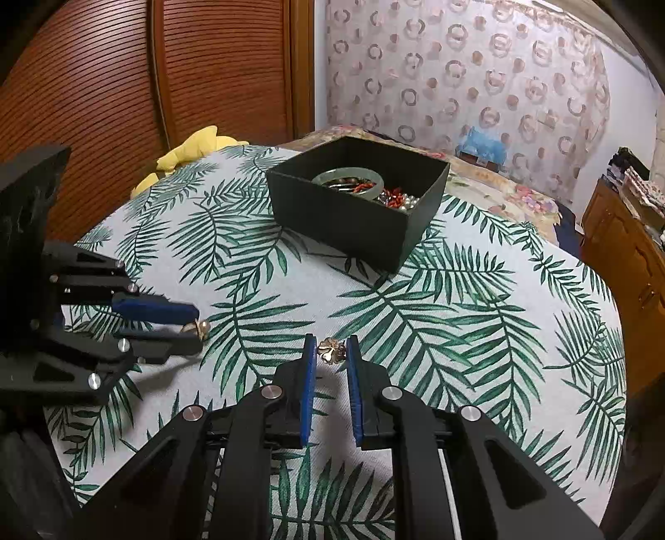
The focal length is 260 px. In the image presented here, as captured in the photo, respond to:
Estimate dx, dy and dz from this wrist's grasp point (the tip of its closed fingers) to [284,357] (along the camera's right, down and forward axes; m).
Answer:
(-0.029, 0.010, 0.020)

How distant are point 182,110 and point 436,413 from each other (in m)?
1.116

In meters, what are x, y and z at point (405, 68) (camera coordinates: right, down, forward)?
(0.563, -1.608, 1.382)

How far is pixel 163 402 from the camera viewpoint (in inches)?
4.84

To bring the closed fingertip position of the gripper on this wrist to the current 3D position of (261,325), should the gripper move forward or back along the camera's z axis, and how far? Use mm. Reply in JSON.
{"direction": "forward", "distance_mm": 35}

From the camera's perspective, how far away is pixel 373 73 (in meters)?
1.535

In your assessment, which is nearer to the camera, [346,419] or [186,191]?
[346,419]

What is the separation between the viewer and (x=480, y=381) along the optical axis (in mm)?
132

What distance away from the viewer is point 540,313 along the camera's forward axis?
16.2 cm

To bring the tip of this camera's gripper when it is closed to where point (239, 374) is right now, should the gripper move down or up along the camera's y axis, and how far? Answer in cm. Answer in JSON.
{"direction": "down", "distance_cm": 2.1}

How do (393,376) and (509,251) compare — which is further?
(509,251)

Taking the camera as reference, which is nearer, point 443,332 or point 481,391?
point 481,391

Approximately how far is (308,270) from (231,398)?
0.363ft

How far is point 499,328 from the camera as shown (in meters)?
0.156

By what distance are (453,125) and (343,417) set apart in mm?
2080

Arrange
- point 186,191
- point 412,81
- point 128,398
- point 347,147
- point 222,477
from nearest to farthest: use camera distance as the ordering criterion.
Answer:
point 222,477, point 128,398, point 347,147, point 186,191, point 412,81

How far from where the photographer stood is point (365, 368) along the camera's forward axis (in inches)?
3.80

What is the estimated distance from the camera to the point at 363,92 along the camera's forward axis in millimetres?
1698

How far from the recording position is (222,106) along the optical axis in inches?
33.06

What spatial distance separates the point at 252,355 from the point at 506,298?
19.7 cm

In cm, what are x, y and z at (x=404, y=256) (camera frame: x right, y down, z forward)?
(5.5, -1.8, 18.6)

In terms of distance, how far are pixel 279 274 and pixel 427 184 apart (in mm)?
176

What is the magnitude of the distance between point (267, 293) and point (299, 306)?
27mm

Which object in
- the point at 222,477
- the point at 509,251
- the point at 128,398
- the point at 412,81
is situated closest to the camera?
the point at 222,477

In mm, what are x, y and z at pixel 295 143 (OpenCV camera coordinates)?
(-176, -683, 1137)

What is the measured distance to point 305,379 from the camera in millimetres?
89

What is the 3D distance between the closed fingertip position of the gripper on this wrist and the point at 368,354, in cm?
3.1
